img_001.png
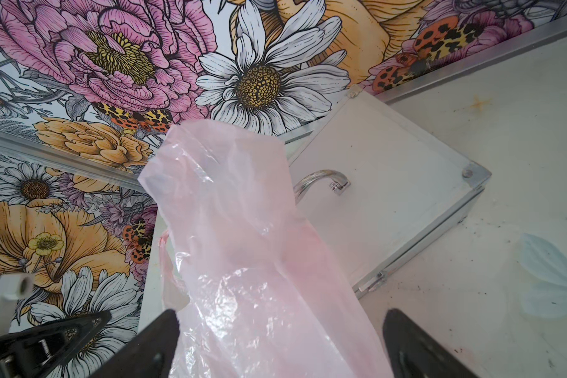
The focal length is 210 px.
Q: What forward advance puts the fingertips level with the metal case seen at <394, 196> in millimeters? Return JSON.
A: {"estimate_mm": 112}
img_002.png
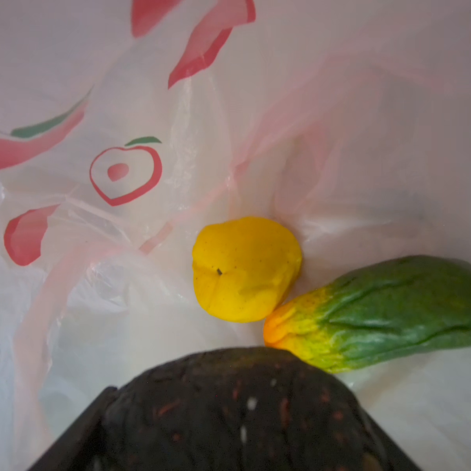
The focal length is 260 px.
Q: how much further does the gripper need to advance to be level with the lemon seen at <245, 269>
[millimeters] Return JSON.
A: {"estimate_mm": 87}
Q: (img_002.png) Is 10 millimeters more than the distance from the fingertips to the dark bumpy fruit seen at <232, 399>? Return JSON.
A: {"estimate": false}
